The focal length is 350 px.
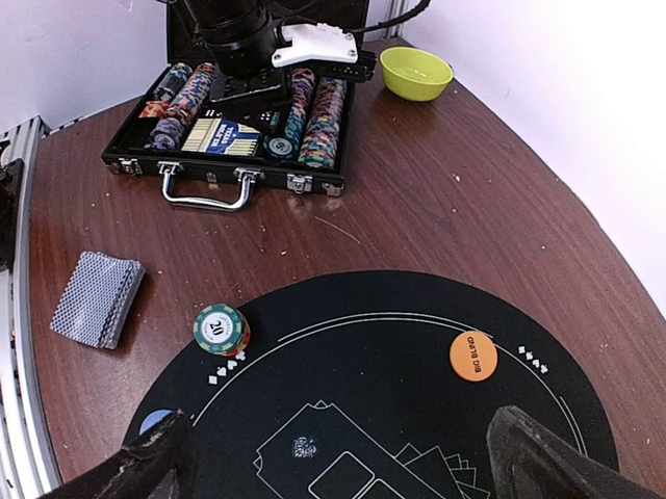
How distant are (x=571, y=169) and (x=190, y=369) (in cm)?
54.8

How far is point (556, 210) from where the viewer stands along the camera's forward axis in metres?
0.42

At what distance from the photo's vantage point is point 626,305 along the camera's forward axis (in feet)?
1.14

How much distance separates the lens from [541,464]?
0.06m

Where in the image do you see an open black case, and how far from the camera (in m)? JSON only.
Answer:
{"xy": [224, 180], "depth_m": 0.377}

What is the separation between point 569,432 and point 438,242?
0.808 feet

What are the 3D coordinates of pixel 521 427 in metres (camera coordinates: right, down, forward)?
(0.049, 0.048, 0.076)

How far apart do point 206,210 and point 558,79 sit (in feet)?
1.65

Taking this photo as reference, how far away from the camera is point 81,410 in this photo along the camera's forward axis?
23.8 cm

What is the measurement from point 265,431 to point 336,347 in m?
0.09

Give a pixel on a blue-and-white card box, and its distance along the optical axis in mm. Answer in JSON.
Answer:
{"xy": [224, 136], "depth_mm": 386}

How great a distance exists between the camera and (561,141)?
43.9 centimetres

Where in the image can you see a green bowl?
(415, 73)

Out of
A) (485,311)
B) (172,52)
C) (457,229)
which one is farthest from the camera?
(172,52)

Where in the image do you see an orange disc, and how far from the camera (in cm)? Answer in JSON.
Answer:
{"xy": [474, 357], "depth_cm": 29.7}

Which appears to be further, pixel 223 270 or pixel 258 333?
pixel 223 270

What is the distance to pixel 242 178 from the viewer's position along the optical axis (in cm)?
35.9

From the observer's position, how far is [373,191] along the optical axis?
0.40 m

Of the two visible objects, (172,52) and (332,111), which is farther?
(172,52)

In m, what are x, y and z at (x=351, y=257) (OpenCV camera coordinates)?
(0.013, 0.011, 0.348)

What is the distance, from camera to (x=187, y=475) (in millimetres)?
84
